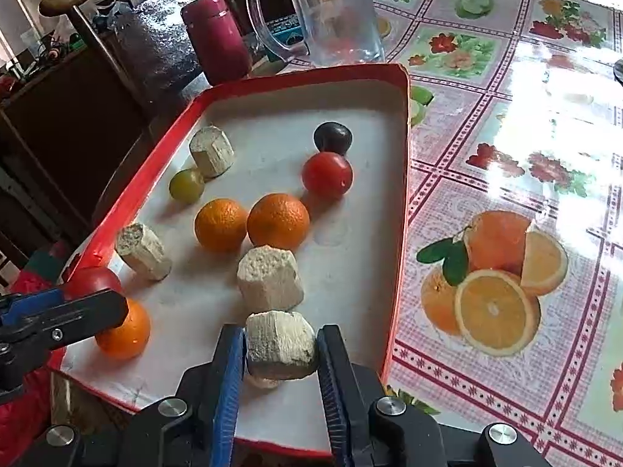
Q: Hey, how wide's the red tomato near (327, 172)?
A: 3.2 cm
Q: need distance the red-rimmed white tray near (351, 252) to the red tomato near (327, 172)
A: 5.2 cm
